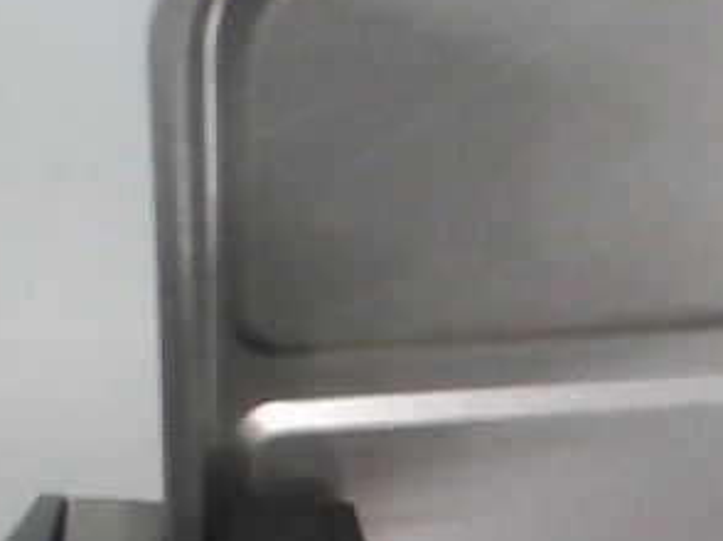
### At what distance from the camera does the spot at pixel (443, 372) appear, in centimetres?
13.1 cm

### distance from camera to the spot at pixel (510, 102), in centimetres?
12.4 cm

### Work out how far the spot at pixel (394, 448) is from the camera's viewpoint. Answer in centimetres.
13.0 cm

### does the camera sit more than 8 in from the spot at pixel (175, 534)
nope

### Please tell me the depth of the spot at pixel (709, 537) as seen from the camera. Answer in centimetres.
14.6 cm

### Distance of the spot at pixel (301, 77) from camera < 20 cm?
yep

